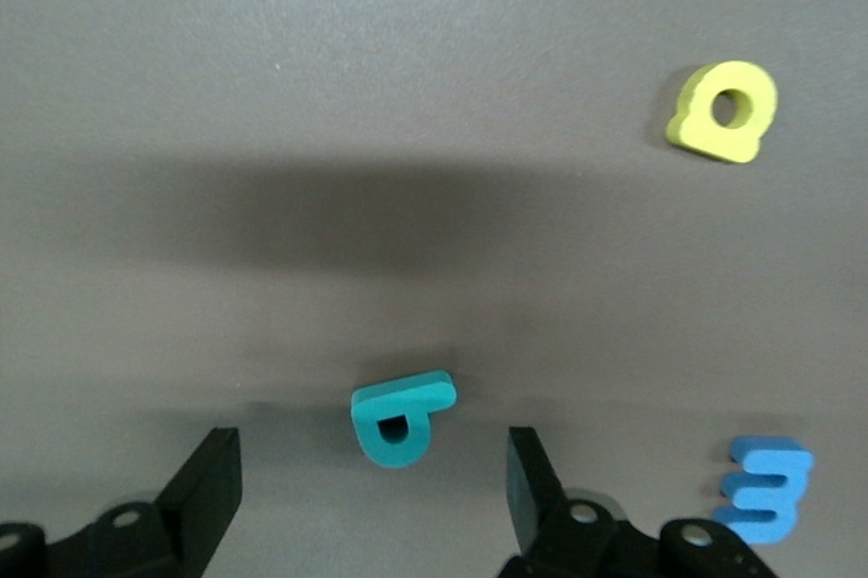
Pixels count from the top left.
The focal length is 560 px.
I need the distance from the fingertips to the teal letter seen at [403, 419]. Use a full sentence.

The teal letter seen at [403, 419] is located 0.013 m from the end effector's fingertips.

